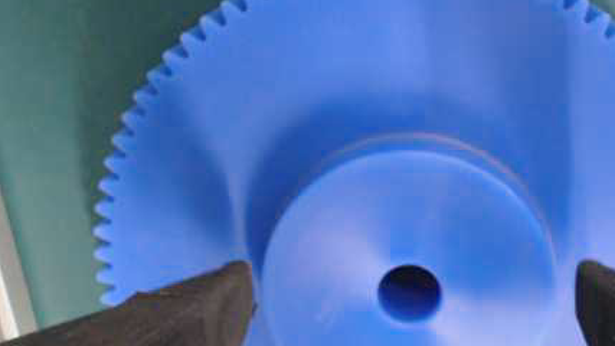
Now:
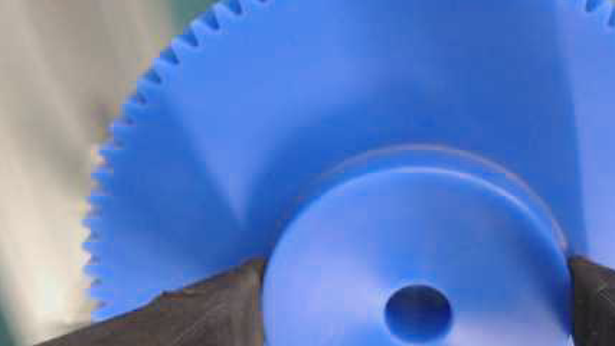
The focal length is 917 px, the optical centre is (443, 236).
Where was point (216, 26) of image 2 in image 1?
moved
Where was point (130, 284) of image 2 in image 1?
moved
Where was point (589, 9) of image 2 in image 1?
moved
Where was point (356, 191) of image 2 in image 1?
moved
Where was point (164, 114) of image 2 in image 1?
moved
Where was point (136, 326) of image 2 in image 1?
on the gripper
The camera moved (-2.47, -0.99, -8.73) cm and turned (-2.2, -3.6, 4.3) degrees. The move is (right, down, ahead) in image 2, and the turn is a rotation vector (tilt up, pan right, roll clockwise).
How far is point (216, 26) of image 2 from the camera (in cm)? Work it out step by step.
Match in image 1: it moved, so can't triangulate
Depth by eye ≈ 15.7 cm
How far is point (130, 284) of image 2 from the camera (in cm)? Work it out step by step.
Match in image 1: it moved, so can't triangulate
Depth by eye ≈ 17.0 cm
